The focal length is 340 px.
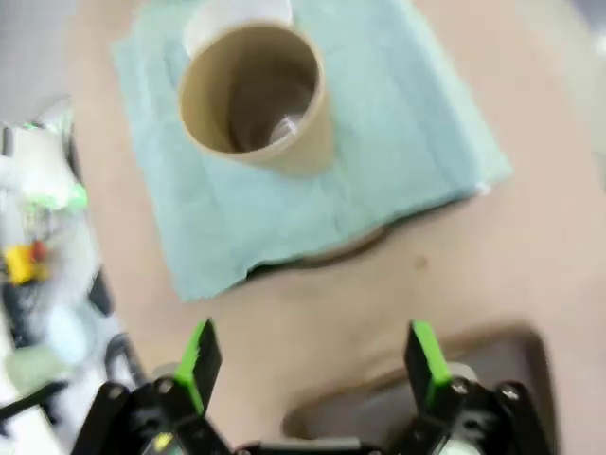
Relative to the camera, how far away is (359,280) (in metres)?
0.322

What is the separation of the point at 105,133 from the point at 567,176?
0.549m

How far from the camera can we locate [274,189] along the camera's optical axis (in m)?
0.326

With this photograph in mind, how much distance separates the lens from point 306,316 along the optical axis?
1.091ft

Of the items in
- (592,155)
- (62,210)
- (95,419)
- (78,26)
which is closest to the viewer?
(95,419)

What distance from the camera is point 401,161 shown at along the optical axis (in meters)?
0.299

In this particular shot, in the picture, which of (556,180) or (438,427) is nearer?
(438,427)

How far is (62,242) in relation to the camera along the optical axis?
57.4cm

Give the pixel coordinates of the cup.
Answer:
(255, 96)

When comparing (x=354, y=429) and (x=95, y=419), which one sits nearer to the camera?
(x=95, y=419)

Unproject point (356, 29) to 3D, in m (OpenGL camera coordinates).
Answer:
(0.050, 0.210, -0.306)

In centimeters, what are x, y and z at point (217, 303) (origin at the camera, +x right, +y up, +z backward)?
(-9.5, -7.2, -35.1)

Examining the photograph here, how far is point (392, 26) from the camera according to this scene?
11.53 inches

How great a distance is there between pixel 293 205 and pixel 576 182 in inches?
11.71

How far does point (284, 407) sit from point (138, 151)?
1.100ft

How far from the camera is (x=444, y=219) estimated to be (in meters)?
0.305

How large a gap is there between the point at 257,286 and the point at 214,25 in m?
0.302

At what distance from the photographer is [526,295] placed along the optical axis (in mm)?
289
